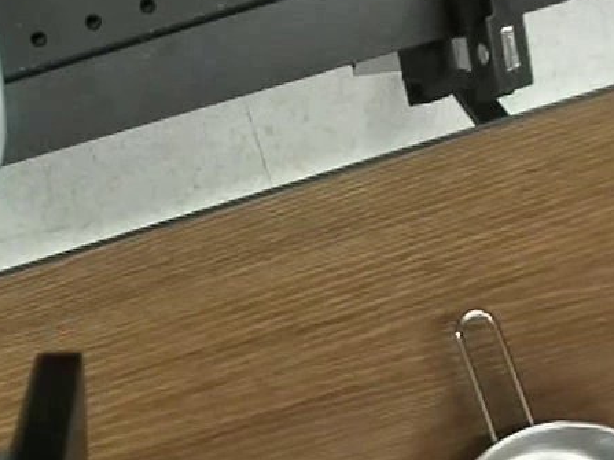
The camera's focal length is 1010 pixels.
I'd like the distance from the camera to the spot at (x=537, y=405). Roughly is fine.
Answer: About 0.55 metres
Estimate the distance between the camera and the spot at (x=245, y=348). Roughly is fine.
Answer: About 0.50 metres
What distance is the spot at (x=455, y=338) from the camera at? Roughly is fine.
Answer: About 0.53 metres
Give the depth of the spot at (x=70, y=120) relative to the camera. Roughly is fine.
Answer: About 0.45 metres
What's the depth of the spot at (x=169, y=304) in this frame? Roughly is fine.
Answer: About 0.49 metres
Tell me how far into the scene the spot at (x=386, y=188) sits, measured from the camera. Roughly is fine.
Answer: About 0.50 metres
